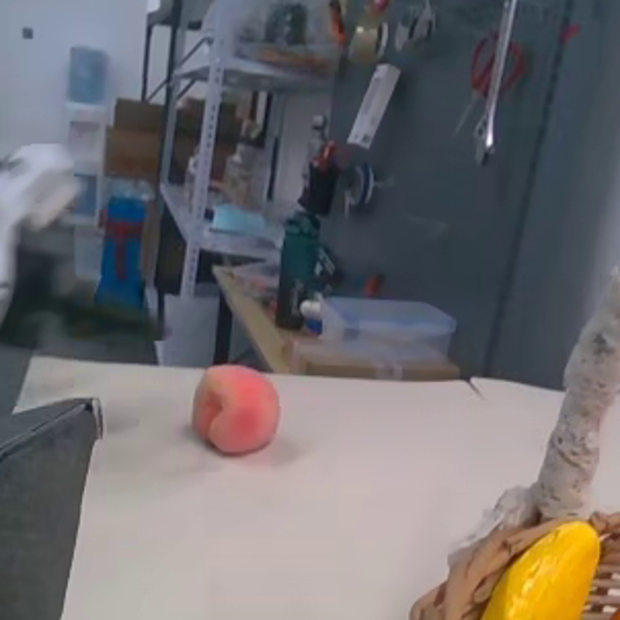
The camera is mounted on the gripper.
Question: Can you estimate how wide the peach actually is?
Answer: 5.6 cm

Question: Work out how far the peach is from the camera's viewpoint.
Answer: 52.1 cm

